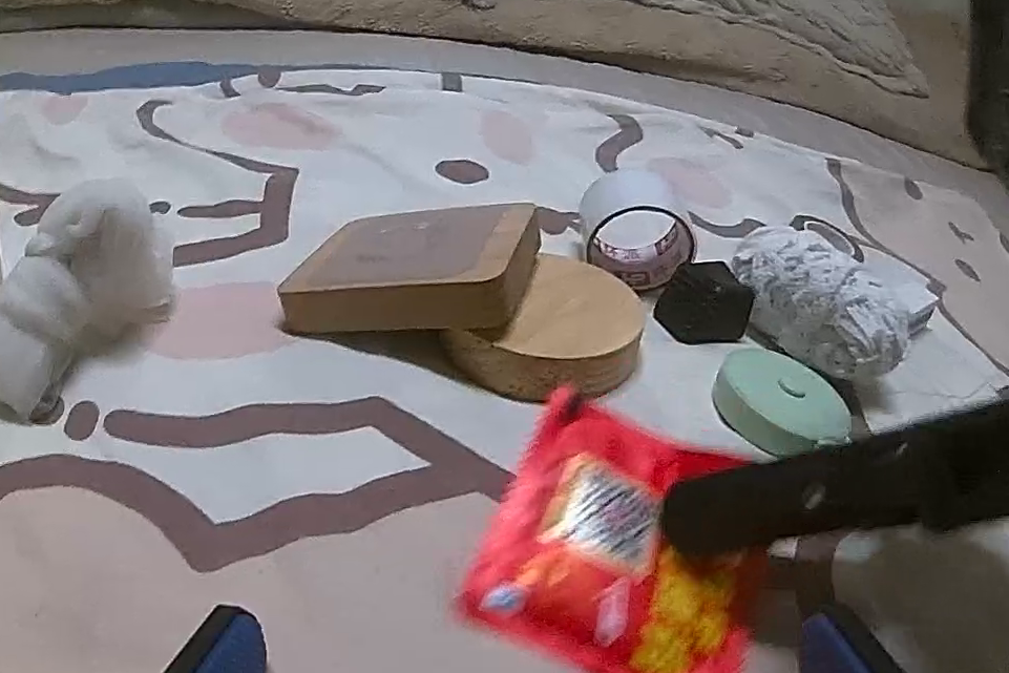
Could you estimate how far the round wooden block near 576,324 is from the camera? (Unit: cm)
19.5 centimetres

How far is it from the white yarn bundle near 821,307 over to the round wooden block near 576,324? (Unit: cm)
9.7 centimetres

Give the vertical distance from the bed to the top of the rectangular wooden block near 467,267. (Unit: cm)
3.1 centimetres

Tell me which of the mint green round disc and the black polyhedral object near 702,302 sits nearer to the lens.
the mint green round disc

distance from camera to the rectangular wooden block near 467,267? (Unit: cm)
17.7 centimetres

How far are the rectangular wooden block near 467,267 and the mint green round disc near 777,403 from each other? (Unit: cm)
10.4 centimetres

